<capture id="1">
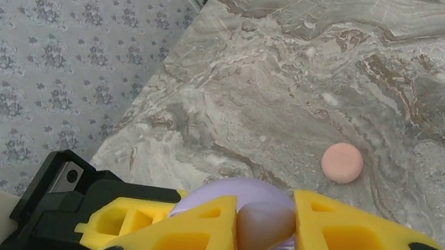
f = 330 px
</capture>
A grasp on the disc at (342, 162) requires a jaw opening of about 1.9 inches.
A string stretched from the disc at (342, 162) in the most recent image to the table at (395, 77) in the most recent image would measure 5.9 inches.
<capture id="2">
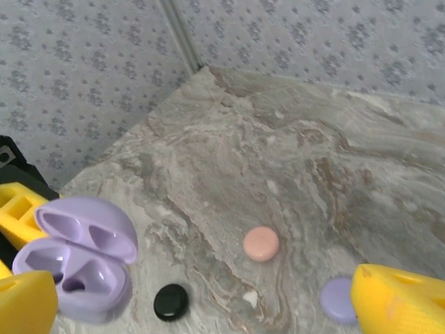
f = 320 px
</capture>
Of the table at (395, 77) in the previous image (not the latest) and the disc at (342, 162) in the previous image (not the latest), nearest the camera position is the disc.
